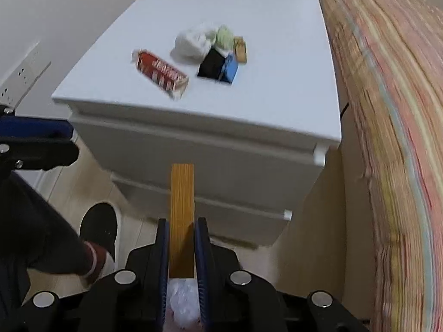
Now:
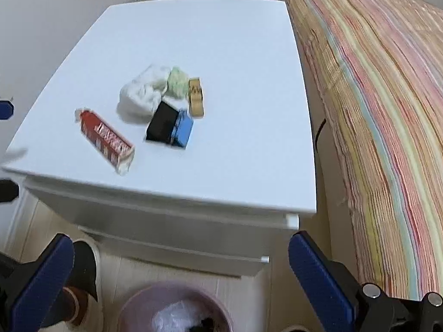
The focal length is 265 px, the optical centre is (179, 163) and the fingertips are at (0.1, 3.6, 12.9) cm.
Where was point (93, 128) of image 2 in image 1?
[151, 63]
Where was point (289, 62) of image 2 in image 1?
[318, 34]
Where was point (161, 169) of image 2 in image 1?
[210, 97]
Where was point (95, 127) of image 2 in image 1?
[153, 62]
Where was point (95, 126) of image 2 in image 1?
[153, 62]
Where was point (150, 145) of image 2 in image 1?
[201, 80]
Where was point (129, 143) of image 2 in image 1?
[184, 74]
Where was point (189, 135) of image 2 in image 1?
[235, 74]
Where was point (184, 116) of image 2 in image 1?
[231, 60]
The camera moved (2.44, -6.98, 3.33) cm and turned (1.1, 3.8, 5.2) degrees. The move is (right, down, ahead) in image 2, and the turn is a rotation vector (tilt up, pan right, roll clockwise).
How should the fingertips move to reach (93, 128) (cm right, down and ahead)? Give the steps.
Same point in image 1: (151, 63)
Lens distortion: too large to triangulate
Depth: about 25.5 cm
Right of the camera: about -8.6 cm
Down from the camera: about -3.6 cm
From the fingertips = (right, down, depth) - fingertips = (-8.6, -3.6, 25.5) - (0.1, 3.6, 12.9) = (-8.7, -7.2, 12.6) cm
If I closed now, would that point be between the fingertips? no
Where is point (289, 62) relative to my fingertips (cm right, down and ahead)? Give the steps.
Same point in image 1: (318, 34)
Lens distortion: too large to triangulate
Depth: about 28.9 cm
Right of the camera: about 13.6 cm
Down from the camera: about -12.5 cm
From the fingertips = (right, down, depth) - fingertips = (13.6, -12.5, 28.9) - (0.1, 3.6, 12.9) = (13.5, -16.1, 16.0) cm
If I closed now, would that point be between the fingertips? no
